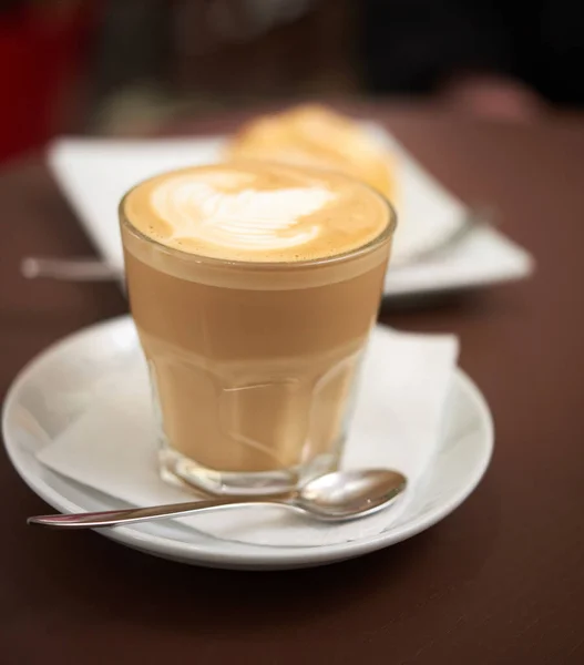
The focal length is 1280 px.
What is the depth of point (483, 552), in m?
0.346
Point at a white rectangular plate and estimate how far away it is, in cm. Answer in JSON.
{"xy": [417, 208], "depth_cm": 57.6}
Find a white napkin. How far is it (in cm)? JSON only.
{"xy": [370, 442], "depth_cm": 38.6}
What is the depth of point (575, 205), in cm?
60.0
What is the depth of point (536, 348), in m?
0.460
